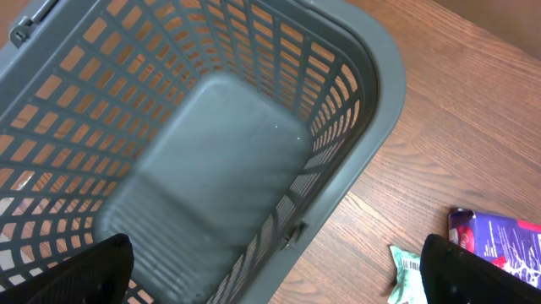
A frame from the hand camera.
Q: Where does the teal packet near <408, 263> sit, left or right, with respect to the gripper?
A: right
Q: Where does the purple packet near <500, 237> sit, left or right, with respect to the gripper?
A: right
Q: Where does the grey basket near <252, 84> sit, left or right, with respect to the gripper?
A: left
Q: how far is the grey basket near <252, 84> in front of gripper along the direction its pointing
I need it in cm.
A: 39.4 cm
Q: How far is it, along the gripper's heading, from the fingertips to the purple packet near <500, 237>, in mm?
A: 219 mm
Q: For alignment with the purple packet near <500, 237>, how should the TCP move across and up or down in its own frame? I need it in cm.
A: right: 32.1 cm and down: 20.1 cm
